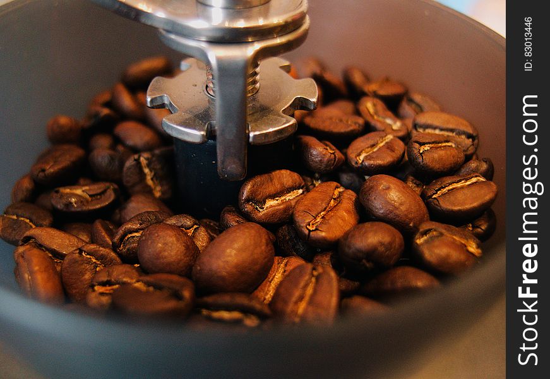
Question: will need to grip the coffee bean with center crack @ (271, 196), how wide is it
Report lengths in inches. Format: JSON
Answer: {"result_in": 0.3}

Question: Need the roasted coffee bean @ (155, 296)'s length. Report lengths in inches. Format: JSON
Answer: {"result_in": 0.4}

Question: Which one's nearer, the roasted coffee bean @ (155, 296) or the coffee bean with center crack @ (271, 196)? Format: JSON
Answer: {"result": "roasted coffee bean"}

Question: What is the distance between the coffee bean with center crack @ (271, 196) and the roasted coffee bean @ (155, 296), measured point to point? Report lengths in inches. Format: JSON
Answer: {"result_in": 1.3}

